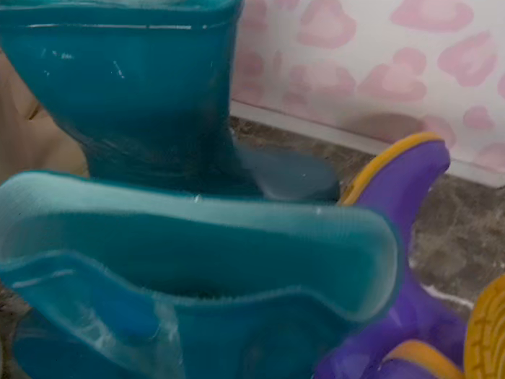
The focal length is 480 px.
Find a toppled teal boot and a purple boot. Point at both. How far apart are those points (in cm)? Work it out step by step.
Toppled teal boot: pixel (191, 341), depth ~ 20.4 cm
Purple boot: pixel (393, 182), depth ~ 44.2 cm
Gap in the image plane ~ 15.9 cm
Depth gap = 44.2 - 20.4 = 23.8 cm
Total distance = sqrt(gap in the image plane**2 + depth gap**2) = sqrt(15.9**2 + 23.8**2) = 28.6 cm
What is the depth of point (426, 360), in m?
0.365
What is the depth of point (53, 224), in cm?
19.7
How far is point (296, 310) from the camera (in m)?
0.181
